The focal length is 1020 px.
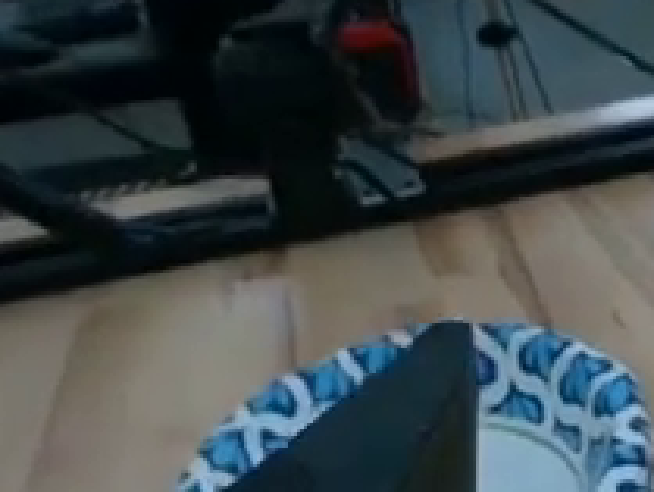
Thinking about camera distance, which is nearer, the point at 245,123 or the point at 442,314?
the point at 442,314

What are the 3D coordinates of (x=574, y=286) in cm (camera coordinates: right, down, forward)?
(15.3, 2.5, 61.5)

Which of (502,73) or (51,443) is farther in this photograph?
(502,73)

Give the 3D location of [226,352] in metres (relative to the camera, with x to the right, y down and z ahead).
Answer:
(-0.056, 0.062, 0.625)

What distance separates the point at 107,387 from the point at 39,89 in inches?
21.25

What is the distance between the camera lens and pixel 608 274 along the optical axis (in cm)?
61.8

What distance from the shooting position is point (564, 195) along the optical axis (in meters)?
0.747

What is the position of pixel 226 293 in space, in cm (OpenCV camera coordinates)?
(-6.3, 3.0, 70.4)

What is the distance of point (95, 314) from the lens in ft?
2.337

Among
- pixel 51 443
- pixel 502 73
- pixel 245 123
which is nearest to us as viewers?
pixel 51 443

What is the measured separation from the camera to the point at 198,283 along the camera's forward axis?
0.723 m

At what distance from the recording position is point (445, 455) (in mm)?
87

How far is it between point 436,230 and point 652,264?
0.557 feet

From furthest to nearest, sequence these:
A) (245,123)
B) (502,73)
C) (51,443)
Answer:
(502,73) → (245,123) → (51,443)

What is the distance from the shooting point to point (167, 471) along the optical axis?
20.70 inches

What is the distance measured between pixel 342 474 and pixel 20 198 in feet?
2.245

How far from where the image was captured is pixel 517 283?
0.634m

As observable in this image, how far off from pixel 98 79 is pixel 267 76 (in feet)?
1.326

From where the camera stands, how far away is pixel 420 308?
2.066 feet

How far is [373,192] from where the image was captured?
0.766 m

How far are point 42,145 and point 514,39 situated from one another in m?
0.711

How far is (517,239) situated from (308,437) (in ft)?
2.063
